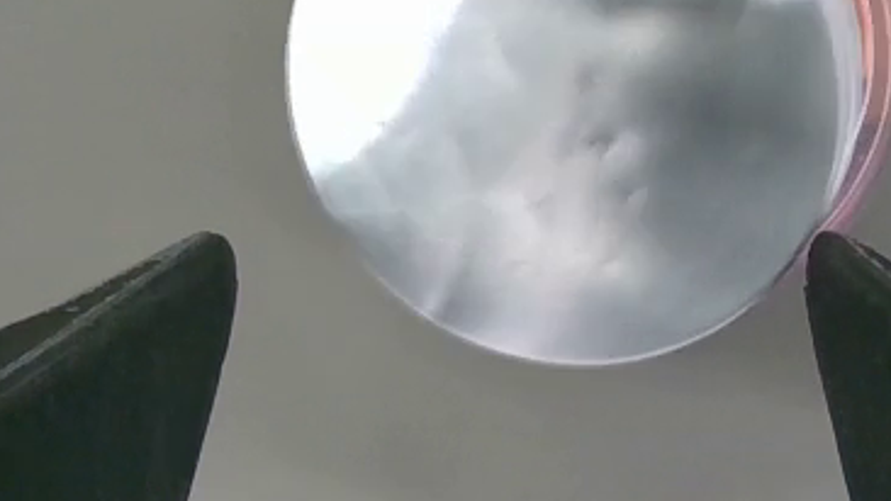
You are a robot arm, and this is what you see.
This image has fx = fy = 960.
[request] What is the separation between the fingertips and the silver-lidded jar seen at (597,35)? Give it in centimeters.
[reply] approx. 4.1 cm
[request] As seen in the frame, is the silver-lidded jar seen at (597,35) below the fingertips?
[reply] no
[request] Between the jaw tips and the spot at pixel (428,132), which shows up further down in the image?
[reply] the jaw tips
